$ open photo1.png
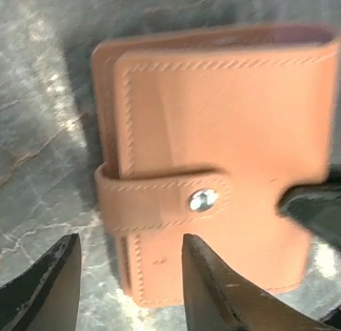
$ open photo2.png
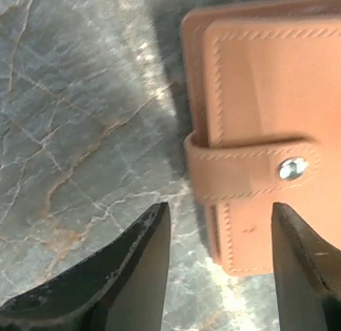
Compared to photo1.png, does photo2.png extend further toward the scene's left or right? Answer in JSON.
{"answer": "left"}
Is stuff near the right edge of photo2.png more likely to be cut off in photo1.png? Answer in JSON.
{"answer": "no"}
